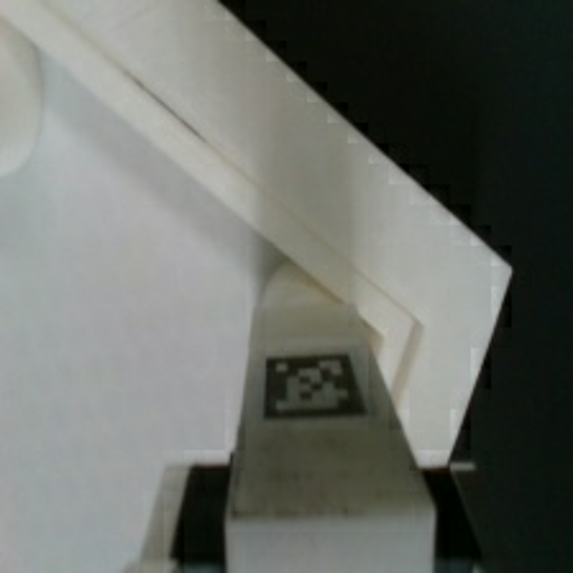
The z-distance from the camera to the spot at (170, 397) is 15.6 cm.
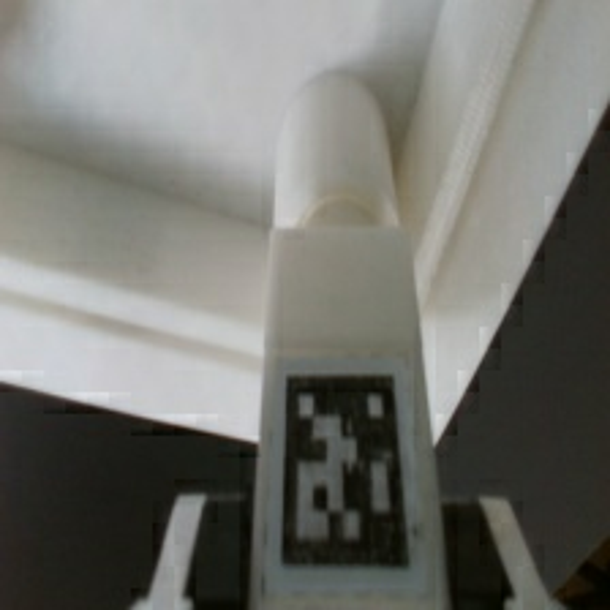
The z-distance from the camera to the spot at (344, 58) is 11.8 cm.
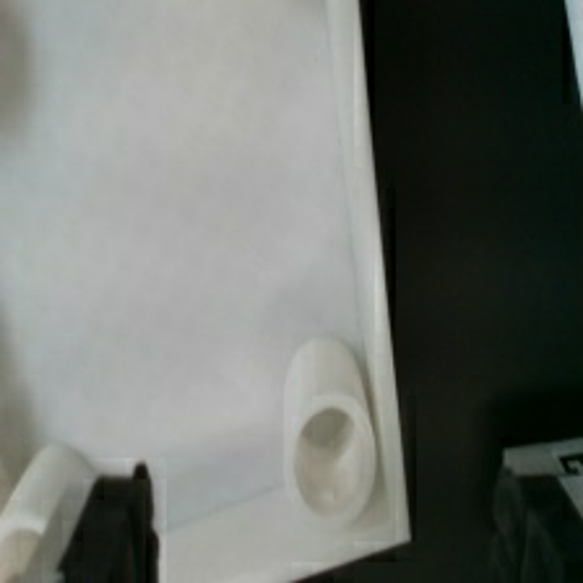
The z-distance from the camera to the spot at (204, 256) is 15.7 cm.
